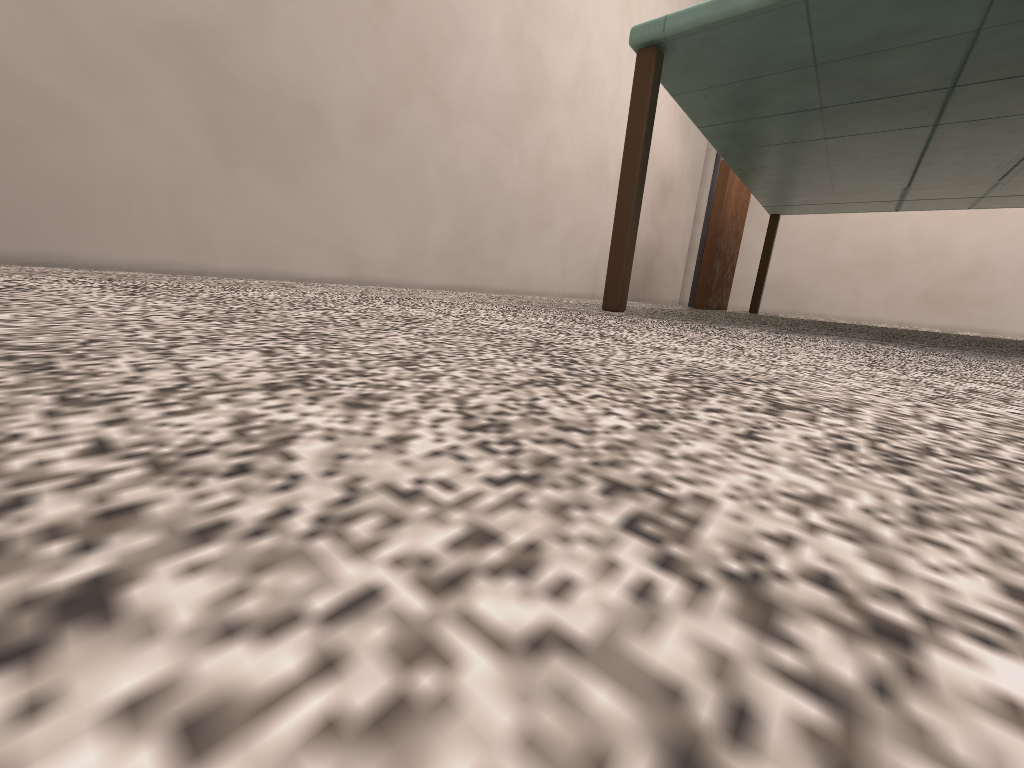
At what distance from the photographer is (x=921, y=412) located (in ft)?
0.830

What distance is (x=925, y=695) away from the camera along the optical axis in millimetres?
62

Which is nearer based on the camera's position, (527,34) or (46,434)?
(46,434)

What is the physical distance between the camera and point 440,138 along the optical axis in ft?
5.594

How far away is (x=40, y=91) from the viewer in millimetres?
899

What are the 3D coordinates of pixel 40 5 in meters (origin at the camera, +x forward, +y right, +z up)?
(0.875, -1.022, 0.820)

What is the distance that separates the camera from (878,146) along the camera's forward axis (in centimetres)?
157.8

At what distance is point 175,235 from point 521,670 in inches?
58.76

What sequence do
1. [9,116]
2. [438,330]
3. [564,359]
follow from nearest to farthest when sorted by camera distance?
[564,359] → [438,330] → [9,116]

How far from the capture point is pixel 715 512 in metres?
0.110

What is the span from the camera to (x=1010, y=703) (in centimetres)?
6.2

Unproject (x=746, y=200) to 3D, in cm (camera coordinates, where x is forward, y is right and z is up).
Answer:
(303.0, 176.0, 137.7)

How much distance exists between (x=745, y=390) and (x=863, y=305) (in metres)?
4.364

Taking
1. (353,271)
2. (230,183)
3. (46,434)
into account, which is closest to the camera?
(46,434)

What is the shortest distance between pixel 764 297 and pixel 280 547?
4.680 m

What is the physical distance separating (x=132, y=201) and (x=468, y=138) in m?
1.269

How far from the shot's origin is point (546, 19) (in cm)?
202.1

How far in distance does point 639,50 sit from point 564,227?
144.1cm

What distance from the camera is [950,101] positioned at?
3.978 feet

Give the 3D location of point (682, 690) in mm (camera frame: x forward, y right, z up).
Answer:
(59, 25, -45)

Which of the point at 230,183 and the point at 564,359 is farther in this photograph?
the point at 230,183

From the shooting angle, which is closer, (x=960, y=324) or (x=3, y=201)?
(x=3, y=201)

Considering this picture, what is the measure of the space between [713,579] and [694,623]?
15 millimetres
